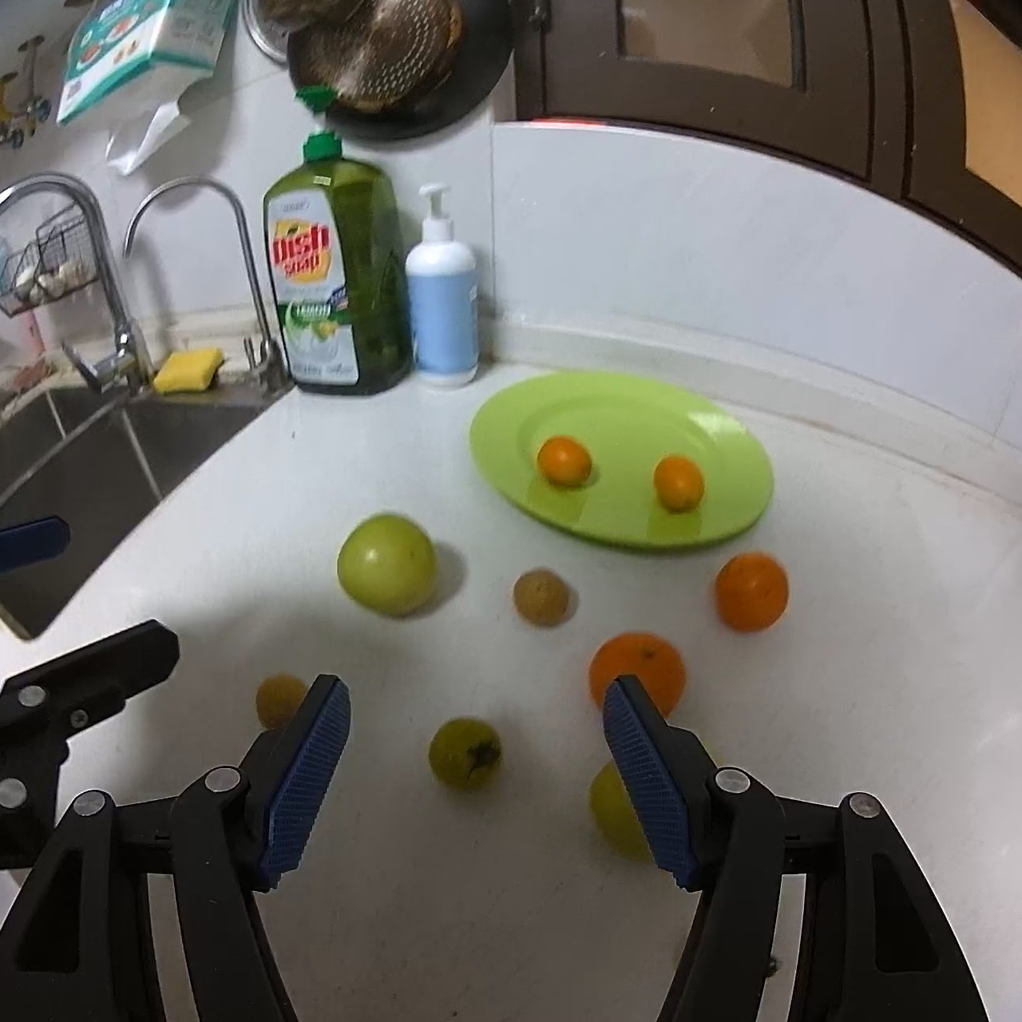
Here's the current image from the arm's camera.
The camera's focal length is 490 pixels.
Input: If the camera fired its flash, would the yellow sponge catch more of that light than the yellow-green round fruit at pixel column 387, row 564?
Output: No.
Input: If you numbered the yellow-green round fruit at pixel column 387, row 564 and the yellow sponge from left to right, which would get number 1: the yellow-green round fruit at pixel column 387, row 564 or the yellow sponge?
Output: The yellow sponge.
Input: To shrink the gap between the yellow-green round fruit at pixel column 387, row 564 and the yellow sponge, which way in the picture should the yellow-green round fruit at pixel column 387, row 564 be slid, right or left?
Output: Left.
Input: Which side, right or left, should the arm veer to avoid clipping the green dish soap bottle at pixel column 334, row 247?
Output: Right.
